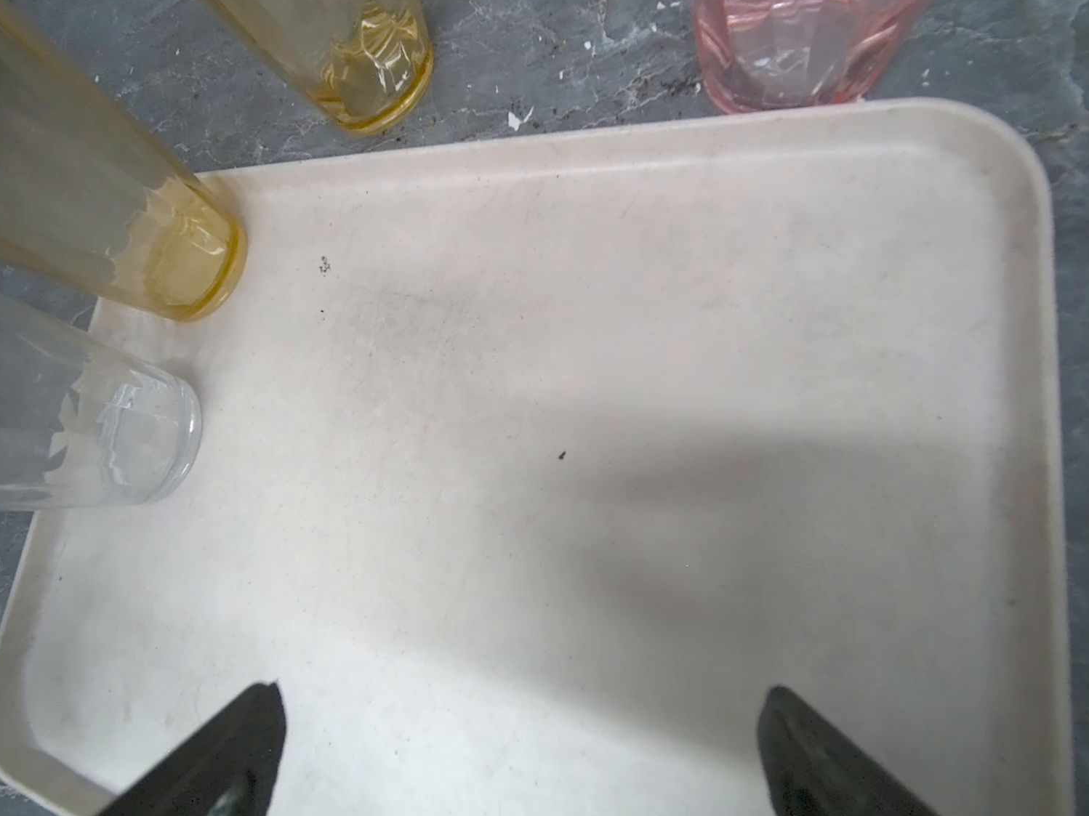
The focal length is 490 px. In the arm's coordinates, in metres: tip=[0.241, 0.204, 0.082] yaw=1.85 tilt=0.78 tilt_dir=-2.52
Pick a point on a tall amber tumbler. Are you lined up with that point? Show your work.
Tall amber tumbler: pixel (0, 157)
Where the gripper would land if it went straight down: (582, 650)
Gap right in the image ≈ -0.164 m
Gap up in the image ≈ 0.145 m
Image right, in the arm's axes = (cos(yaw), sin(yaw)) = (cos(1.85), sin(1.85)) = (-0.276, 0.961)
Image up, in the arm's axes = (-sin(yaw), cos(yaw)) = (-0.961, -0.276)
Move = gap right × image right + gap up × image up = -0.164 × (-0.276, 0.961) + 0.145 × (-0.961, -0.276) = (-0.094, -0.198) m
Goal = tip + move = (0.241, 0.204) + (-0.094, -0.198) = (0.147, 0.006) m
Length of the move = √((-0.094)² + (-0.198)²) = 0.219 m
Lined up (within 0.02 m)? 0.219 ≥ 0.02, so no
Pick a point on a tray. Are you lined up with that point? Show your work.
Tray: pixel (630, 396)
Where the gripper would land if it went straight down: (582, 650)
Gap right in the image ≈ 0.020 m
Gap up in the image ≈ 0.076 m
Image right, in the arm's axes = (cos(yaw), sin(yaw)) = (cos(1.85), sin(1.85)) = (-0.276, 0.961)
Image up, in the arm's axes = (-sin(yaw), cos(yaw)) = (-0.961, -0.276)
Move = gap right × image right + gap up × image up = 0.020 × (-0.276, 0.961) + 0.076 × (-0.961, -0.276) = (-0.079, -0.002) m
Goal = tip + move = (0.241, 0.204) + (-0.079, -0.002) = (0.162, 0.202) m
Length of the move = √((-0.079)² + (-0.002)²) = 0.079 m
Lined up (within 0.02 m)? 0.079 ≥ 0.02, so no
